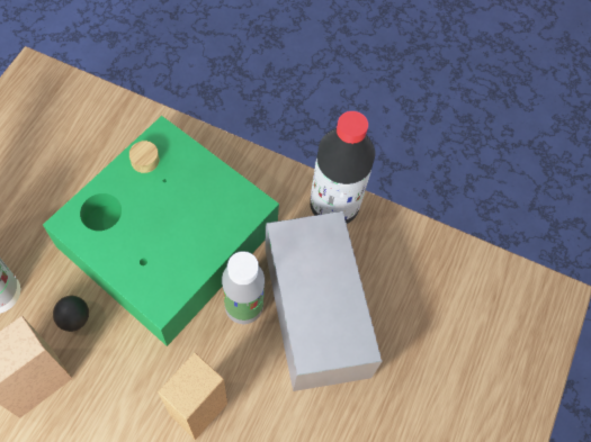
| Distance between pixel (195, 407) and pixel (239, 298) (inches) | 5 |
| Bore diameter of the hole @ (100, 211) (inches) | 2 |
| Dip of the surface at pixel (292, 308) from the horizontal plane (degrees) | 0 |
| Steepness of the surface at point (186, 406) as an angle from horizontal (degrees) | 1 |
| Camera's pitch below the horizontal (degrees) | 65 |
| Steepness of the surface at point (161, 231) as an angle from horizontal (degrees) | 0 |
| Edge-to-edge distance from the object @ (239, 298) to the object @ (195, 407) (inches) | 3 |
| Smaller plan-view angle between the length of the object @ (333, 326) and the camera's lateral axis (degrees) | 79 |
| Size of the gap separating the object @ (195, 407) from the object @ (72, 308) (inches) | 5 |
